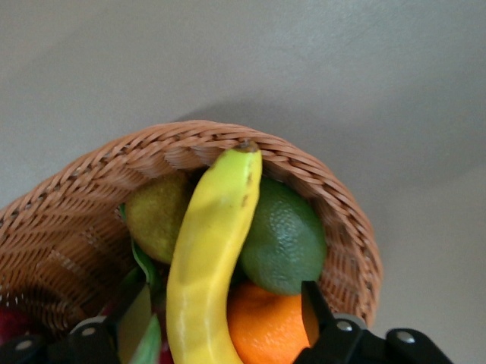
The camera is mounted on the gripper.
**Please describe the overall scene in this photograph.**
A woven basket holding an assortment of colourful produce rests on a plain grey surface. A yellow banana lies on top of the other items, and the dark jaws of a gripper are visible along the lower edge of the image.

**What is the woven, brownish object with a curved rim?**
It is a wicker basket.

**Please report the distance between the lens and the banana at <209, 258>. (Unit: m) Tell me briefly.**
It's 0.164 m away.

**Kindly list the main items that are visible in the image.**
Basket, banana, orange fruit, dark green fruit, brownish-green fruit, green leaves, gripper jaws.

